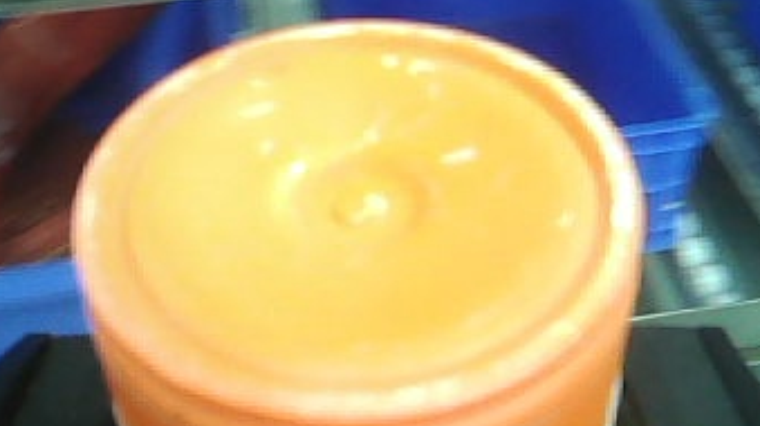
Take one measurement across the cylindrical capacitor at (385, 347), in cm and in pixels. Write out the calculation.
True size ≈ 4.2 cm
Edges: (97, 347), (626, 347)
Size in the image = 626 - 97 = 529 px
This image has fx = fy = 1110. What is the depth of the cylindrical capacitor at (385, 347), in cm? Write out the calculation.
Distance from the camera = focal length * true size / size in the image = 1110 * 4.2 / 529 = 8.8 cm
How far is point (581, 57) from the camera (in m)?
1.244
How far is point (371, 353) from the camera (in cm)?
8.3
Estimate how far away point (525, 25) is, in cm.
134.2
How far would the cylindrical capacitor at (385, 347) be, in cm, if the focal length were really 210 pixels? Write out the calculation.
Distance from the camera = focal length * true size / size in the image = 210 * 4.2 / 529 = 1.7 cm
